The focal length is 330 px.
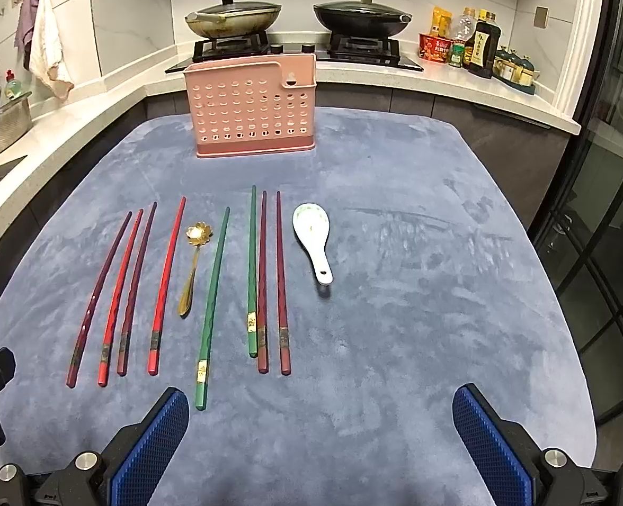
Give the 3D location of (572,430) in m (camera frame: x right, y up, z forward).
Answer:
(0.230, -0.145, 0.186)

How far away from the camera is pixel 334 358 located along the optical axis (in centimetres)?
24.8

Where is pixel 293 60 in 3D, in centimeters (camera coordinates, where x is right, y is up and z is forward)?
(-2.9, 29.9, 44.2)

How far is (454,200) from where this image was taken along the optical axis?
0.412 m

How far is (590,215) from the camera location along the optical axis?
82.4cm

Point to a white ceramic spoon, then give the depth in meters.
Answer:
[314,241], 0.331 meters

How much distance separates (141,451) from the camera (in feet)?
0.225

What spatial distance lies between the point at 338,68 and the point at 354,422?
0.816m

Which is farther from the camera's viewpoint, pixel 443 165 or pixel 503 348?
pixel 443 165

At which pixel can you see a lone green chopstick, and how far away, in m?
(210, 307), 0.279 m

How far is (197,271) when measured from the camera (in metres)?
0.315

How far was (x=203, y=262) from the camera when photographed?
0.324 meters

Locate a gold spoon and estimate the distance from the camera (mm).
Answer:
(192, 265), 320 mm

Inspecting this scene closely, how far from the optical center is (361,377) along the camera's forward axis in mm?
235

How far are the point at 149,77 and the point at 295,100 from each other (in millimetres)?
690

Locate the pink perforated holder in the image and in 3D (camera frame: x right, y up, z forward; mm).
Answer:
(257, 104), at (-78, 215, 434)

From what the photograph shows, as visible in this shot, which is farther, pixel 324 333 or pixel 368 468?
pixel 324 333

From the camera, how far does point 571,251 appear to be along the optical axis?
2.994ft

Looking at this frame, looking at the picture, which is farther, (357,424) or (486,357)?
(486,357)

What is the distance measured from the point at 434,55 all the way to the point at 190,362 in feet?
4.221

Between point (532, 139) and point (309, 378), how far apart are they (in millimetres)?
1035
